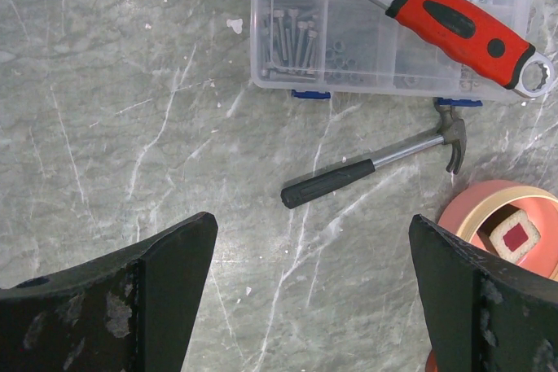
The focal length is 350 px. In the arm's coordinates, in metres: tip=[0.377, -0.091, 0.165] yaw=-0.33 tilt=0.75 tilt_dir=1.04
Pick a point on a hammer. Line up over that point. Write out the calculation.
Hammer: pixel (330, 181)
Spot straight below the gripper: (286, 171)
Offset right in the picture ≈ 0.035 m
Offset up in the picture ≈ -0.007 m
Picture right, in the arm's axes = (cos(yaw), sin(yaw)) = (cos(-0.33), sin(-0.33)) = (0.946, -0.324)
Picture up, in the arm's axes = (-sin(yaw), cos(yaw)) = (0.324, 0.946)
Move = offset right × picture right + offset up × picture up = 0.035 × (0.946, -0.324) + (-0.007) × (0.324, 0.946) = (0.031, -0.018) m
Target = tip + move = (0.377, -0.091) + (0.031, -0.018) = (0.408, -0.109) m
Length of the move = √(0.031² + (-0.018)²) = 0.036 m
Lined up before moving (within 0.02 m)? 0.036 ≥ 0.02, so no
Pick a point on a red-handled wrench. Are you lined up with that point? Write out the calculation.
Red-handled wrench: pixel (450, 22)
Spot straight below the gripper: (286, 171)
Offset right in the picture ≈ 0.105 m
Offset up in the picture ≈ 0.108 m
Picture right, in the arm's axes = (cos(yaw), sin(yaw)) = (cos(-0.33), sin(-0.33)) = (0.946, -0.324)
Picture up, in the arm's axes = (-sin(yaw), cos(yaw)) = (0.324, 0.946)
Move = offset right × picture right + offset up × picture up = 0.105 × (0.946, -0.324) + 0.108 × (0.324, 0.946) = (0.134, 0.068) m
Target = tip + move = (0.377, -0.091) + (0.134, 0.068) = (0.511, -0.023) m
Length of the move = √(0.134² + 0.068²) = 0.150 m
Lined up (within 0.02 m)? 0.150 ≥ 0.02, so no
